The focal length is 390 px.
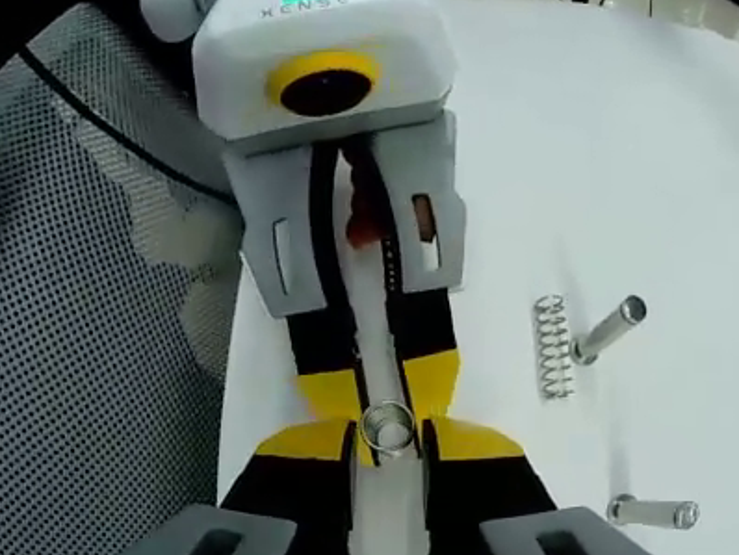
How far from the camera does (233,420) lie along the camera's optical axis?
0.19 m

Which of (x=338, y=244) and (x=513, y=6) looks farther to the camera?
(x=513, y=6)

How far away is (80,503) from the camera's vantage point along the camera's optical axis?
0.398ft

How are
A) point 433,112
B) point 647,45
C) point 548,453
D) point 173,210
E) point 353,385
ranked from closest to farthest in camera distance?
point 433,112, point 353,385, point 548,453, point 173,210, point 647,45

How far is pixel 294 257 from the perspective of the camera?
0.439 ft

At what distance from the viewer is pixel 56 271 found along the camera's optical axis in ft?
0.45

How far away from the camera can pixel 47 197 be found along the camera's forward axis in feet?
0.43

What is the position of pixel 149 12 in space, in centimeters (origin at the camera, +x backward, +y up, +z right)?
(-7.4, 6.9, -5.9)

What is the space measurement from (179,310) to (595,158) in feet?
0.95

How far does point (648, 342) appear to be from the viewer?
0.579 feet

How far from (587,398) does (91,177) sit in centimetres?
26.8

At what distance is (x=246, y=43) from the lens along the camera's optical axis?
0.224ft

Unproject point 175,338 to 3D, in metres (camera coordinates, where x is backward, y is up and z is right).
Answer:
(-0.197, -0.035, -0.107)

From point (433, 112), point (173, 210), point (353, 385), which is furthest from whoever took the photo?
point (173, 210)

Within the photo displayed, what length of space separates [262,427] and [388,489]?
0.07 metres

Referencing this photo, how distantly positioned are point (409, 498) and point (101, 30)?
283 mm

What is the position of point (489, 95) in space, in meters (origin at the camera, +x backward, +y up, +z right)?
(-0.281, 0.145, 0.096)

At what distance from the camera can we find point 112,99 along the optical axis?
0.518 ft

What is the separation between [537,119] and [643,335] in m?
0.18

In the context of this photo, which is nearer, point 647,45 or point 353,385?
point 353,385

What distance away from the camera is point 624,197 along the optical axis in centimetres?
22.3

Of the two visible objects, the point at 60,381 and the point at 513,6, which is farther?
the point at 513,6

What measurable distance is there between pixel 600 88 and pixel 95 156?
1.257 ft
